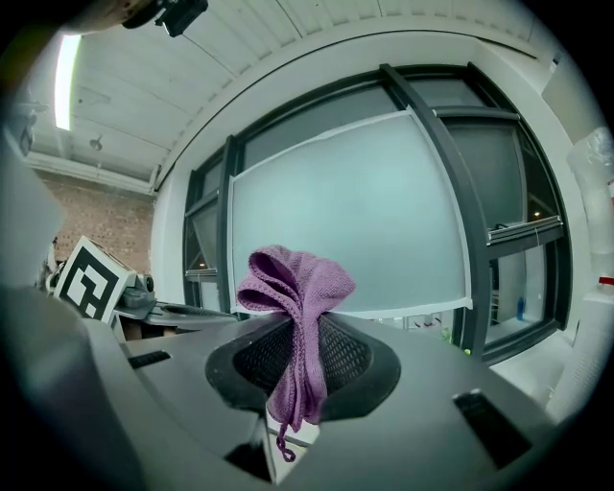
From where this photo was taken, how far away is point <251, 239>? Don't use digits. One hundred twelve centimetres.
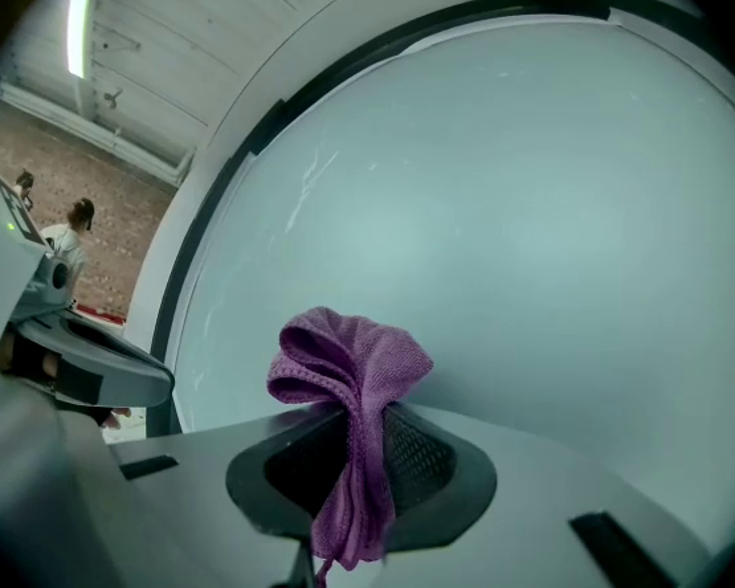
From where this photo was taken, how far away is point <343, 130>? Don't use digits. Thirty-four centimetres.
